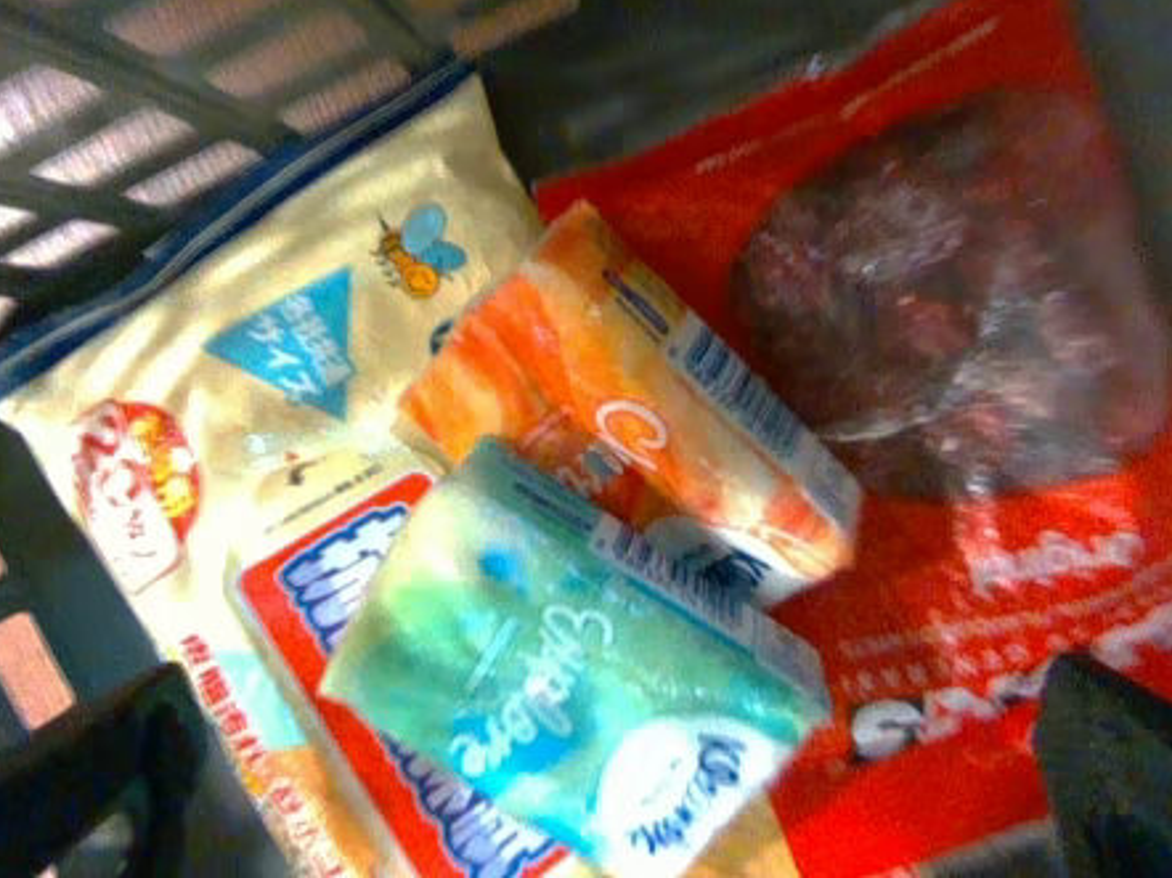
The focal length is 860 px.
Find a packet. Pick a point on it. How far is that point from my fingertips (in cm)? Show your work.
Where the fingertips would meet: at (617, 707), depth ≈ 9.5 cm
Packet: at (579, 675), depth ≈ 14.3 cm
Forward = object depth − fingertip depth = 14.3 − 9.5 = 4.8 cm
Right of the fingertips ≈ -0.7 cm
Down from the fingertips ≈ 1.1 cm
Distance = √(forward² + right² + down²) = √(4.8² + (-0.7)² + 1.1²) = 5.0 cm
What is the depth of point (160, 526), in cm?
17.4
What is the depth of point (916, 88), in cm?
16.2
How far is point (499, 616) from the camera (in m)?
0.142
